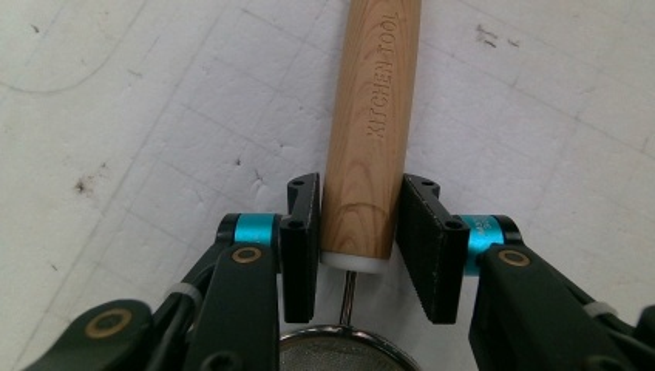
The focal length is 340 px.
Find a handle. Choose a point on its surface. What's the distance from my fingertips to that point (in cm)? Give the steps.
Where the fingertips would meet: pixel (356, 207), depth ≈ 11.4 cm
Handle: pixel (380, 44), depth ≈ 8.7 cm
Ahead = object depth − fingertip depth = 8.7 − 11.4 = -2.7 cm
Right of the fingertips ≈ 0.4 cm
Down from the fingertips ≈ -4.4 cm
Total distance = √(ahead² + right² + down²) = √((-2.7)² + 0.4² + (-4.4)²) = 5.2 cm
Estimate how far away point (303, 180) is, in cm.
9.1
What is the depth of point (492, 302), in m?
0.062
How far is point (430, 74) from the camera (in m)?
0.115
